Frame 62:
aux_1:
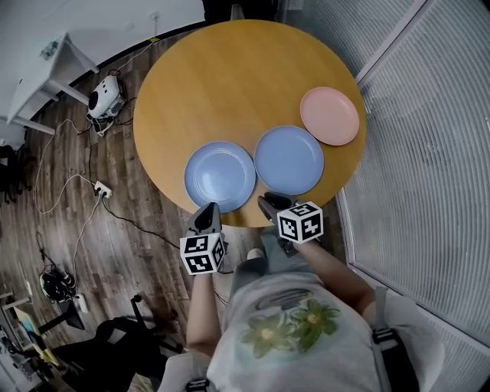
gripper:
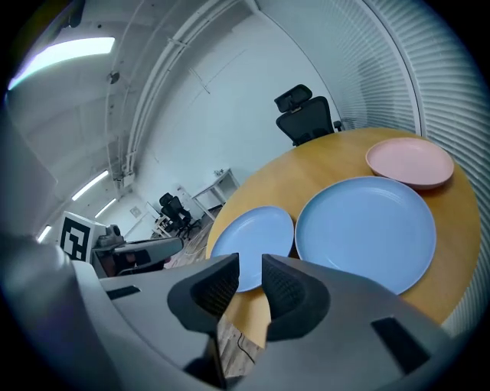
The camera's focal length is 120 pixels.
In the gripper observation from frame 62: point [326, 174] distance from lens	0.35 meters
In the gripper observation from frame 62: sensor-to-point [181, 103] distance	1.71 meters
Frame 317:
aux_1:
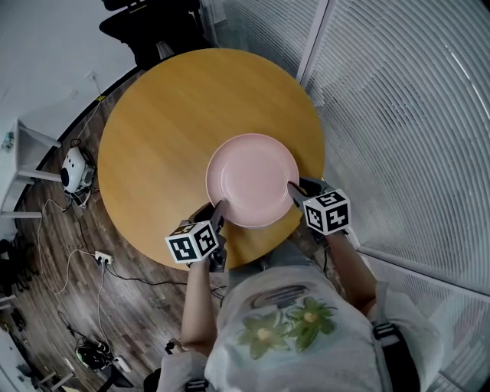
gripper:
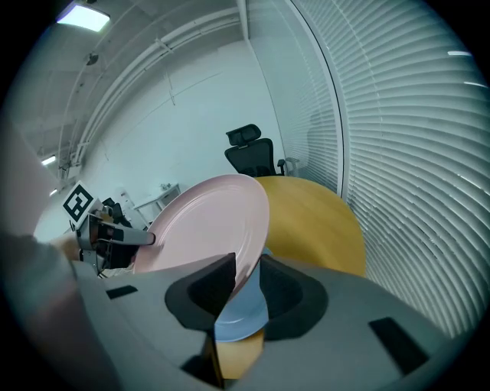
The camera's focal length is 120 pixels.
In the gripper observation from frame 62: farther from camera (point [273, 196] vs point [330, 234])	point [273, 196]
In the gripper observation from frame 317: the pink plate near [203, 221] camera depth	0.18 meters
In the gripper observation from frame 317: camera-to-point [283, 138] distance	1.29 meters
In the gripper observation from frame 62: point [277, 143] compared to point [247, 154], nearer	point [277, 143]
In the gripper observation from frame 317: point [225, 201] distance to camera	0.18 meters
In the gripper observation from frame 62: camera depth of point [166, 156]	2.55 meters
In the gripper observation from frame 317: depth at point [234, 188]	0.18 meters
